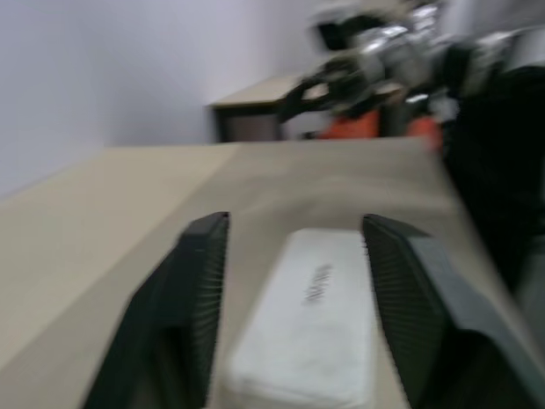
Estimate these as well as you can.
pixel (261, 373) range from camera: 22.5 centimetres
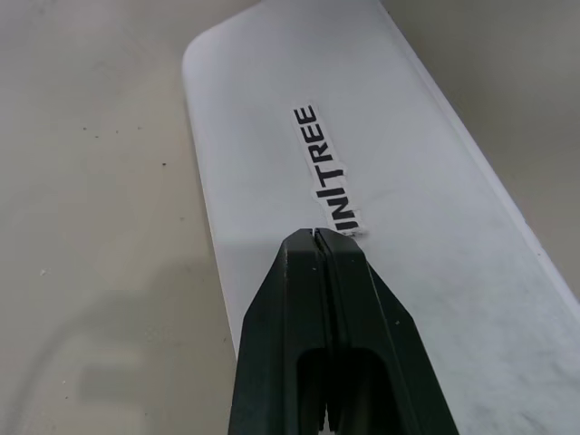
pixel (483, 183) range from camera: 9.8 centimetres
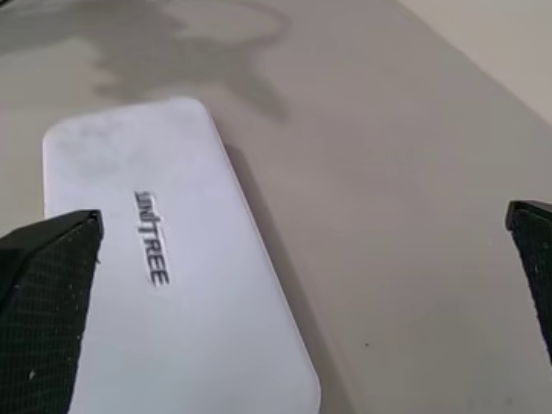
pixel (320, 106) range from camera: 36.1 centimetres
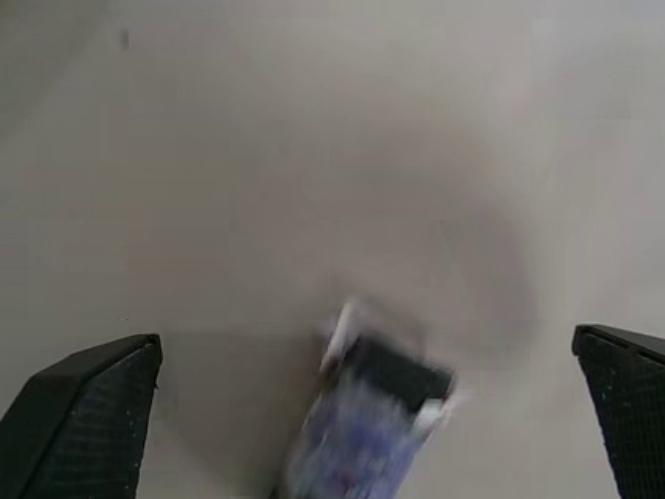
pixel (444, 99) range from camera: 11.0 centimetres
